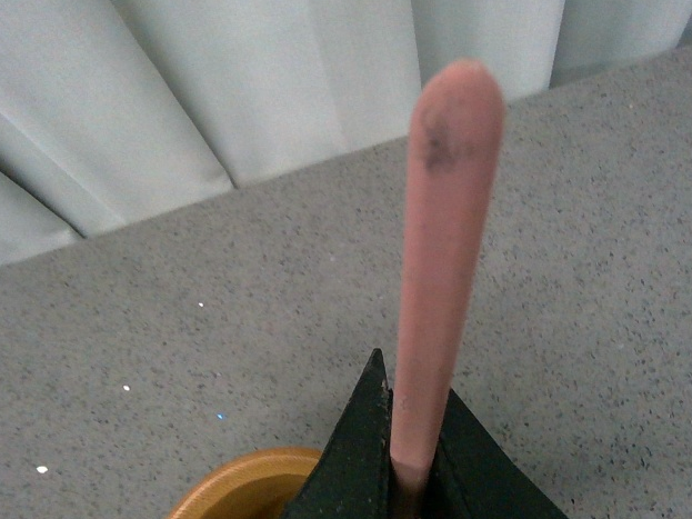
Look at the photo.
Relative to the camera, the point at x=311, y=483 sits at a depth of 2.4 in.
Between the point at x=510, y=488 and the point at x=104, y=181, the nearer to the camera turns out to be the point at x=510, y=488.
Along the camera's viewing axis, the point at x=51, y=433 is 11.2 in out.
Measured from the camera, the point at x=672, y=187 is 11.2 in away.
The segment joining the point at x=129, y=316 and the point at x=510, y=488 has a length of 12.4 in.
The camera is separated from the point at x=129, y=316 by 12.5 in.
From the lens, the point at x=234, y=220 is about 13.5 in away.
